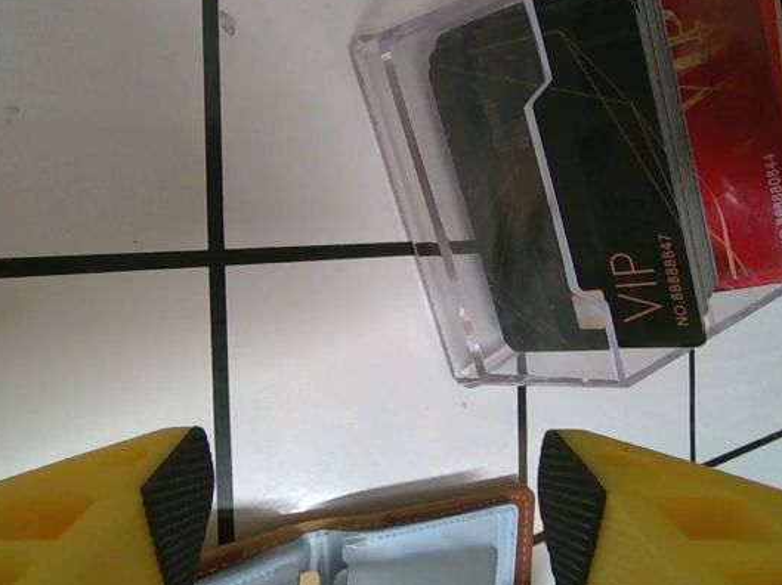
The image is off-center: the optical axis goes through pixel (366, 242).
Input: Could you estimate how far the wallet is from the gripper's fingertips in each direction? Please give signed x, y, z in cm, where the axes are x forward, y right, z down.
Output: [7.2, 2.5, 5.2]
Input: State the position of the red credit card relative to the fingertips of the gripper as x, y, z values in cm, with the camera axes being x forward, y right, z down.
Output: [5.6, 9.2, -7.7]
